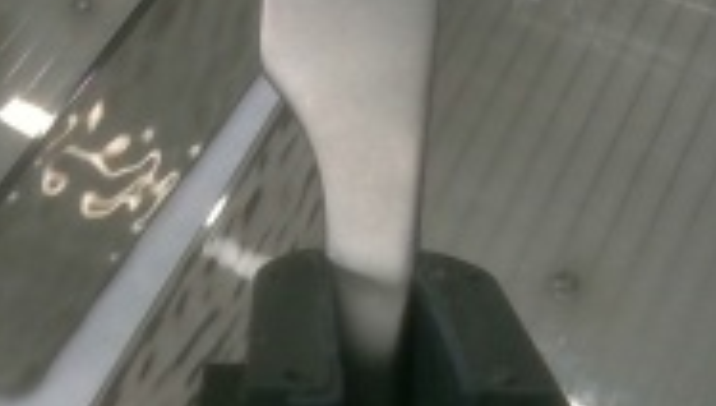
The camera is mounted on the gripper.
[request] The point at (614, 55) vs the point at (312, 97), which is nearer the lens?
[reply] The point at (312, 97).
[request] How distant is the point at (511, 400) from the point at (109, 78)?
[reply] Approximately 6.5 in.
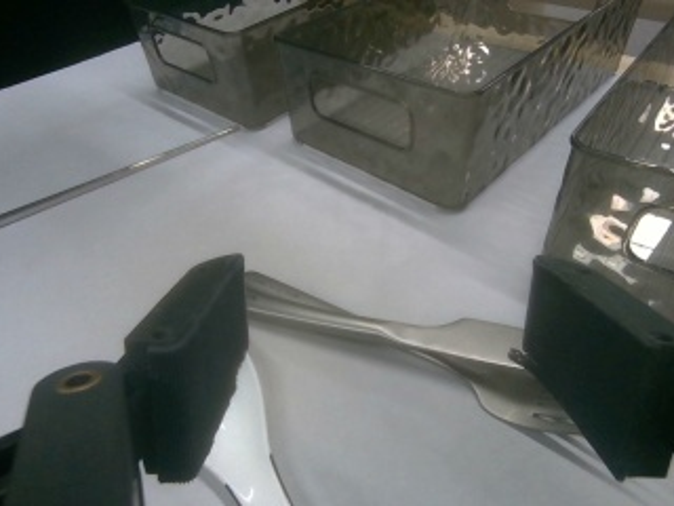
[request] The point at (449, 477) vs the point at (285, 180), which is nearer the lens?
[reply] The point at (449, 477).
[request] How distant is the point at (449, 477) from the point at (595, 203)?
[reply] Approximately 5.0 in.
